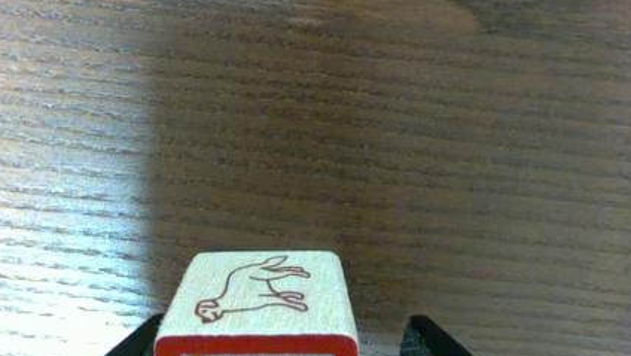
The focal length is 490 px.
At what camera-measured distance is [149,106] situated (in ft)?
0.297

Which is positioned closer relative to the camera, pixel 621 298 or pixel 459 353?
pixel 459 353

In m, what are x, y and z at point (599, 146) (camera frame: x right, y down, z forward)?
(0.055, -0.006, 0.097)

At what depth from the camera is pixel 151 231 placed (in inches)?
3.80

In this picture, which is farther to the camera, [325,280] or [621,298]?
[621,298]

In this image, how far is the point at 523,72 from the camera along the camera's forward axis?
93 millimetres

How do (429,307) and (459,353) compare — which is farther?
(429,307)

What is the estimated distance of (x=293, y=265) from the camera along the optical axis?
91 millimetres

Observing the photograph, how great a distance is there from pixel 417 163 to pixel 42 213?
0.249 feet

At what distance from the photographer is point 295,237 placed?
0.099 meters

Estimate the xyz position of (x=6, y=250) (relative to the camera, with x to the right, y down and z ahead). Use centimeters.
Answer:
(-6.4, 1.5, 9.6)

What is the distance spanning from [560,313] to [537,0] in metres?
0.064

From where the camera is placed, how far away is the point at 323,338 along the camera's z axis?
6.9cm

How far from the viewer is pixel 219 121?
0.302ft

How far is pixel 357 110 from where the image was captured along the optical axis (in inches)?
3.67

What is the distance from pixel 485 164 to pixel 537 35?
26 millimetres

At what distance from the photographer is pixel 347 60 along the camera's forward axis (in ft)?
0.298

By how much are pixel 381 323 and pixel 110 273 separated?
5.8cm

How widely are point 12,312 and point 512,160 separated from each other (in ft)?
0.355

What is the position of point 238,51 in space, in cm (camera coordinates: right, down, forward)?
(-1.4, -2.4, 8.9)
